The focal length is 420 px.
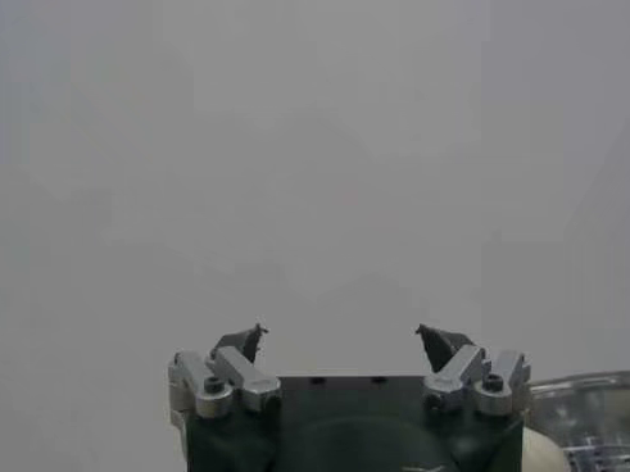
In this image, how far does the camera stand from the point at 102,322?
657mm

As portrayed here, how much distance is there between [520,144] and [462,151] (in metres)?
0.114

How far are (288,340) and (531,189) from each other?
51.1 cm

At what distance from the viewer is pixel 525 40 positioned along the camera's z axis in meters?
0.763

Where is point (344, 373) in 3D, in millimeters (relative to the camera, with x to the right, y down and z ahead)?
(47, 221, 677)

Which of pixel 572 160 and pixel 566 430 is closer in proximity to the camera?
pixel 566 430

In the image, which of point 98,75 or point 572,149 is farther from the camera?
point 572,149

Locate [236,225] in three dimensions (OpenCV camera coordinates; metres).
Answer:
(-0.128, -0.018, 0.694)

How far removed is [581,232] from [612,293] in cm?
11.8

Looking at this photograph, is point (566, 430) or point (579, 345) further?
point (579, 345)

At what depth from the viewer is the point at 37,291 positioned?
2.137 ft

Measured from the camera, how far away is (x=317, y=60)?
28.24 inches

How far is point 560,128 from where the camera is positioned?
0.776m

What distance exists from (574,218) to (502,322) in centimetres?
24.2

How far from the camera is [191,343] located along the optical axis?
2.183 ft

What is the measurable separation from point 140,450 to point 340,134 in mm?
593

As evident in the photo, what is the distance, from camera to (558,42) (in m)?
0.773

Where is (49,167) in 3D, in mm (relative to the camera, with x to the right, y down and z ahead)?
(-418, -108, 664)

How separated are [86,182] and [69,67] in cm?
18.4

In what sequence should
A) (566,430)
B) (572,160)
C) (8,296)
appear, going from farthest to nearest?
(572,160), (8,296), (566,430)

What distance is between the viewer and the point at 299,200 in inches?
27.92

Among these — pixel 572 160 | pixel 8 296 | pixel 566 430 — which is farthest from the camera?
pixel 572 160

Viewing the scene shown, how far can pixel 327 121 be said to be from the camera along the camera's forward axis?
28.40 inches
